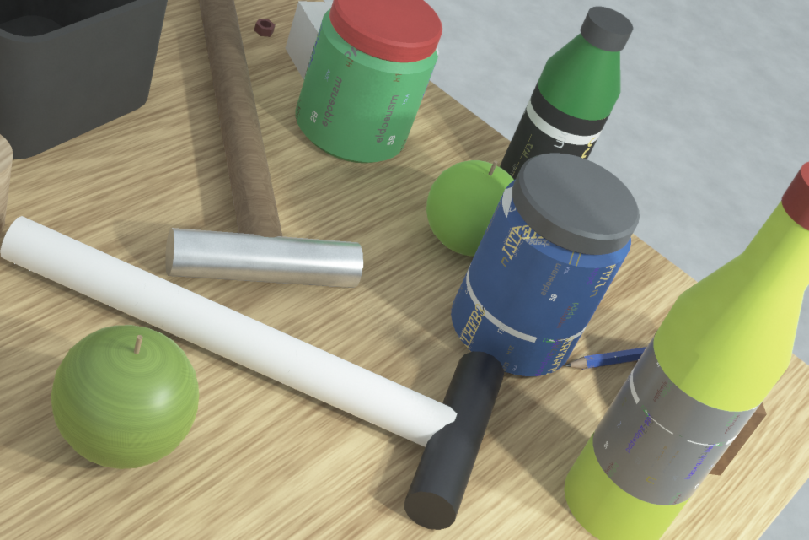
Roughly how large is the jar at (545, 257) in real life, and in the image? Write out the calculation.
True size ≈ 12.3 cm
Opposite edges: (491, 354), (598, 165)
Size in the image = sqrt((598 - 491)^2 + (354 - 165)^2) = 217 px
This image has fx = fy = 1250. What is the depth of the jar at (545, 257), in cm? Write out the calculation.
Depth = focal length * true size / size in the image = 1250 * 12.3 / 217 = 70.9 cm
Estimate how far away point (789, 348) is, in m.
0.575
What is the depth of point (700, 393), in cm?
58.1
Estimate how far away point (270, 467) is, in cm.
62.7
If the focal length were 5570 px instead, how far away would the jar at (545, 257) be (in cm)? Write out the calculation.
Depth = focal length * true size / size in the image = 5570 * 12.3 / 217 = 315.7 cm
